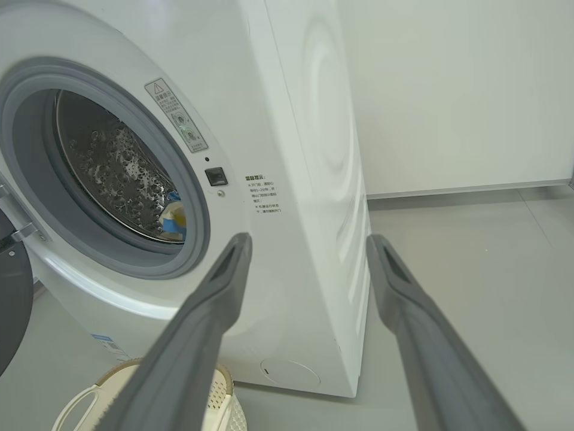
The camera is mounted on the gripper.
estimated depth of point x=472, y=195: 905 mm
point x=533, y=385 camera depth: 447 mm
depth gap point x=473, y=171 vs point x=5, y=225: 347 mm
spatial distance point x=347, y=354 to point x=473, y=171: 627 mm
